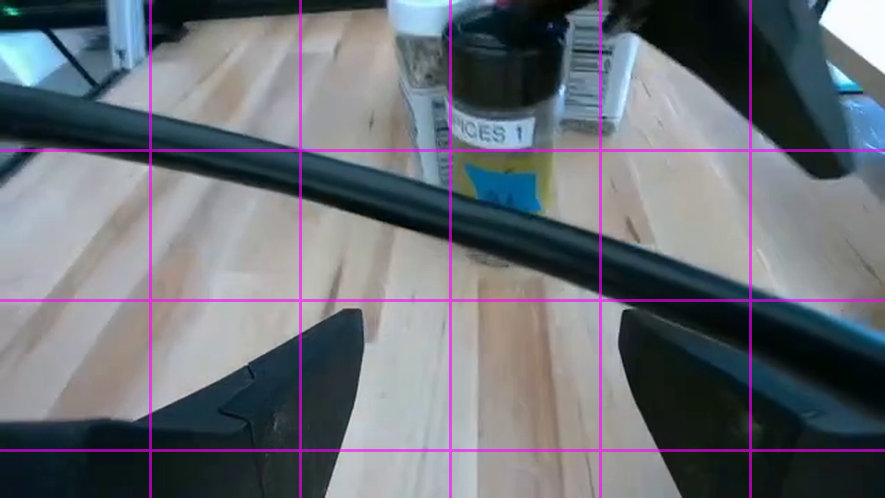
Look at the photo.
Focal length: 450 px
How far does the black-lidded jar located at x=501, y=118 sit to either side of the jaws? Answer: 0.008 m to the right
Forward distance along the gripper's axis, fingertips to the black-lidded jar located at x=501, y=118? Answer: approx. 0.068 m
